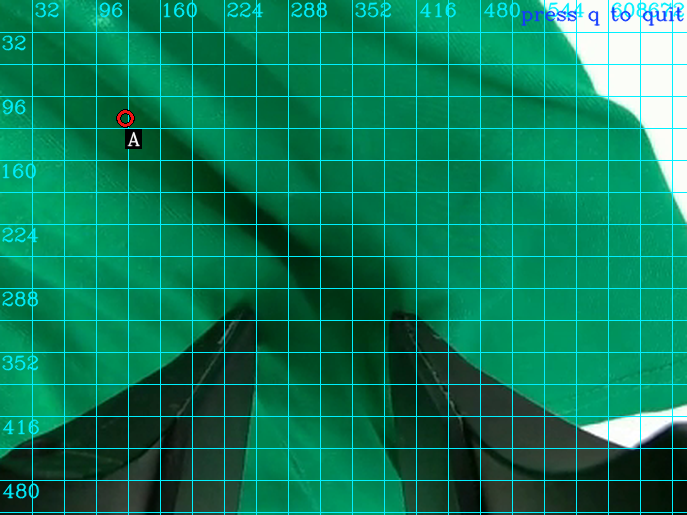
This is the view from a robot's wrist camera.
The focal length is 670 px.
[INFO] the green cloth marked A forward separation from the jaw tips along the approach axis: 18 mm
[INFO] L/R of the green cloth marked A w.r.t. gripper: left
